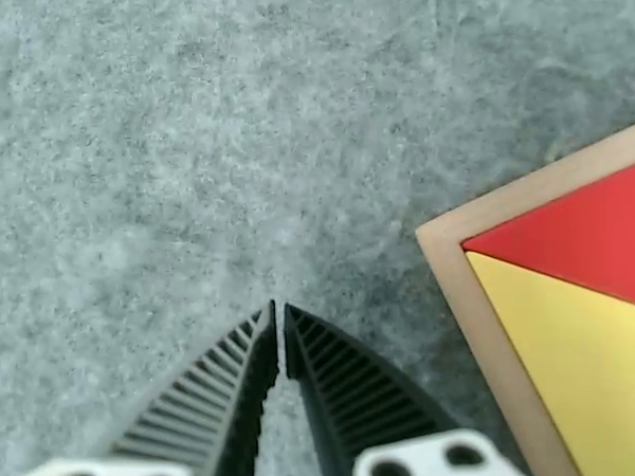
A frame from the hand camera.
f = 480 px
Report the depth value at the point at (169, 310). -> approx. 15.2 cm
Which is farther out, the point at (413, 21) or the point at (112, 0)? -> the point at (112, 0)
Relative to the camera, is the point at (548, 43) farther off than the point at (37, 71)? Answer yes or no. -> no
